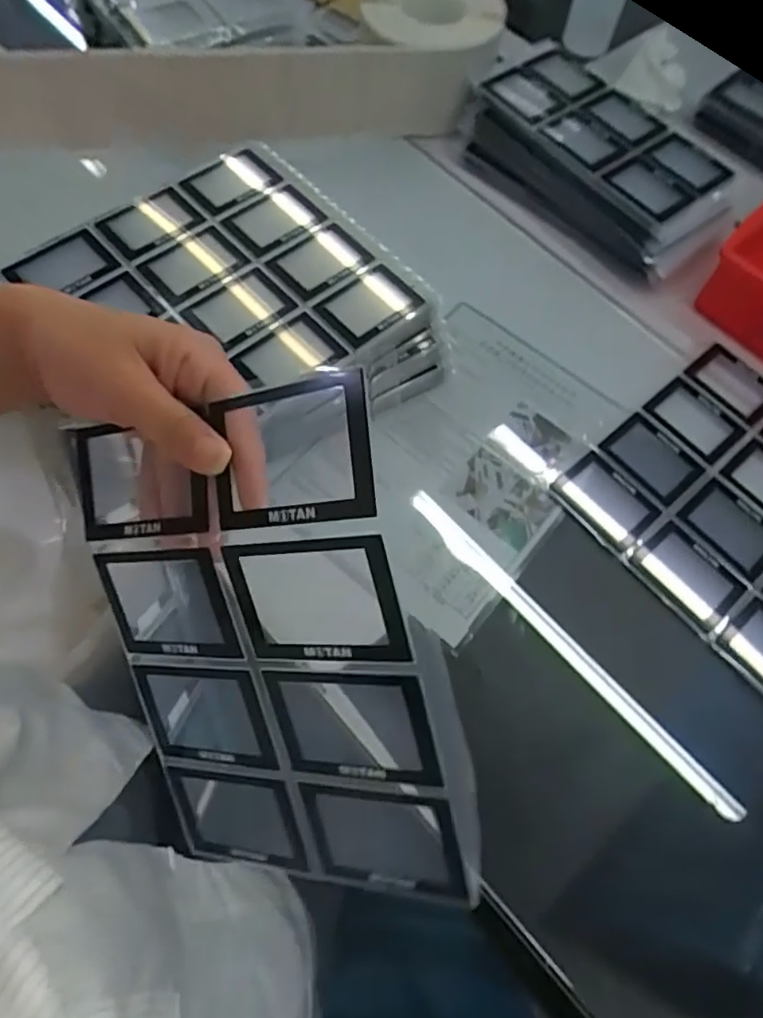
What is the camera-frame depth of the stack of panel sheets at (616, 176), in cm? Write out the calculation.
Edge pixels: (480, 89), (697, 245)
Actual size across the line of sight ≈ 30.2 cm
Apparent size = √((697 - 480)² + (245 - 89)²) = 267 px
Focal length ≈ 610 px
Distance = focal length × actual size / apparent size = 610 × 30.2 / 267 = 69.0 cm
